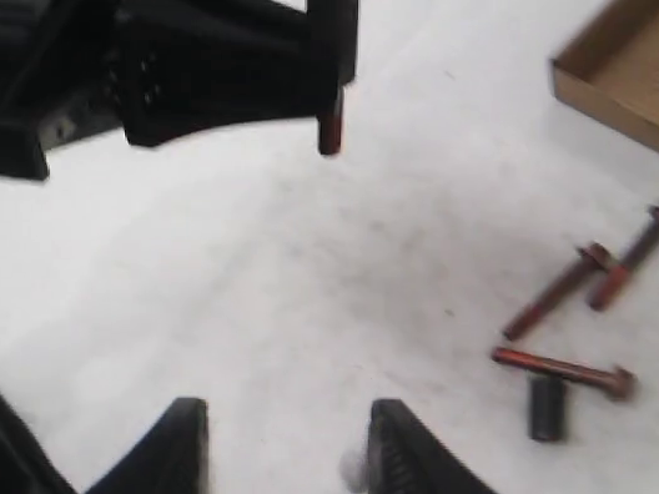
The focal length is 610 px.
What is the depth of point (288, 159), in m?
0.492
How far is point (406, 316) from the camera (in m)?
0.398
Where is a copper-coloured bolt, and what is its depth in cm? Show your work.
Location: (594, 258)
Endpoints: (503, 330), (604, 249)
Apparent span = sqrt((604 - 503)**2 + (330 - 249)**2) = 129 px
Physical span ~ 7.2 cm
Distance = focal length * physical span / apparent span = 610 * 7.2 / 129 = 34.0 cm
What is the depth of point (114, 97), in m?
0.201
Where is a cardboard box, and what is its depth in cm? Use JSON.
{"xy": [622, 71], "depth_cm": 40.2}
